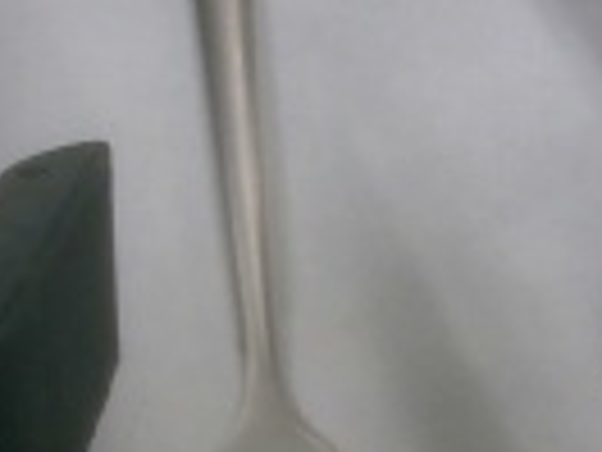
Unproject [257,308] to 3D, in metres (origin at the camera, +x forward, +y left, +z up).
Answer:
(0.161, 0.007, -0.013)

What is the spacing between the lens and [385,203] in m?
0.165

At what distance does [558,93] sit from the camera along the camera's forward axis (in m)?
0.168

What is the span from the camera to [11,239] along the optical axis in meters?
0.081

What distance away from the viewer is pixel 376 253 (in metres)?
0.163

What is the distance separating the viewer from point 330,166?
0.167 m

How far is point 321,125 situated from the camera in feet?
0.551

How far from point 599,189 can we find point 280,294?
0.180ft

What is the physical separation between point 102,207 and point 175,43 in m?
0.082

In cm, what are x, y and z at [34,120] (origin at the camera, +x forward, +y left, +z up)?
(17.1, 4.6, 1.8)

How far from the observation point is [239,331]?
0.161 meters

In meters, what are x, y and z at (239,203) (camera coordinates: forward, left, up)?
(0.165, 0.010, 0.004)

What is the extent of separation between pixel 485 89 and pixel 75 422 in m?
0.104

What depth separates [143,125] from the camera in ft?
0.556

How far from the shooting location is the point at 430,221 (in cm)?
16.4

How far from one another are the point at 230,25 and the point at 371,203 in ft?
0.133

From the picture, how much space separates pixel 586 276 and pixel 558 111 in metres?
0.028

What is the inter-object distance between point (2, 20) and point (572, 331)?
11.1 cm
